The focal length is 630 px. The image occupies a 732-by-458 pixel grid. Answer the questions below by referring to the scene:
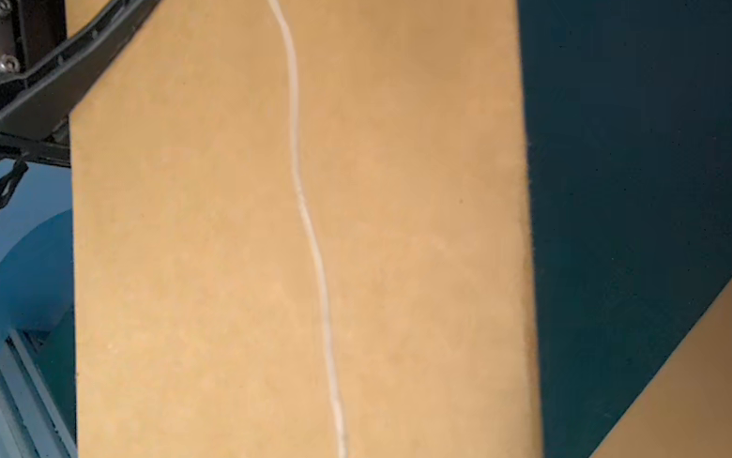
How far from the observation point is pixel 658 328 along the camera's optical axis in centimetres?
38.8

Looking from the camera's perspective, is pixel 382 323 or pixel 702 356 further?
pixel 702 356

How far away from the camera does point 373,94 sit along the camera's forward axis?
0.172 metres

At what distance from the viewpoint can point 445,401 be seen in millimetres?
150

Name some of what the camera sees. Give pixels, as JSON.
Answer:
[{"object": "thin white string", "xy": [309, 225]}]

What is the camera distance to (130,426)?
8.07 inches

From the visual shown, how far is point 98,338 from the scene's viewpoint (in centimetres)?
21.8

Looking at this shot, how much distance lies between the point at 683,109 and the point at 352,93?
13.83 inches

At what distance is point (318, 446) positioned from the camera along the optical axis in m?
0.167

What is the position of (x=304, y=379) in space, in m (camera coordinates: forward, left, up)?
(0.172, 0.017, -0.039)

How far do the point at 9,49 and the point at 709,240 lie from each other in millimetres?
384

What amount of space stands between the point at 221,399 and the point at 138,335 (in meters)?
0.042

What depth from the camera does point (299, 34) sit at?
0.615 feet

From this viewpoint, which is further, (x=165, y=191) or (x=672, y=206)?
(x=672, y=206)

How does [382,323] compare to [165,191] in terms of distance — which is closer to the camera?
[382,323]

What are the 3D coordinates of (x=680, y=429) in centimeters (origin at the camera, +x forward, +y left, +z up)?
(35.4, -17.8, -10.7)

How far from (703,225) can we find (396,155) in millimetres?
312

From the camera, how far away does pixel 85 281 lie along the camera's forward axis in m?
0.224
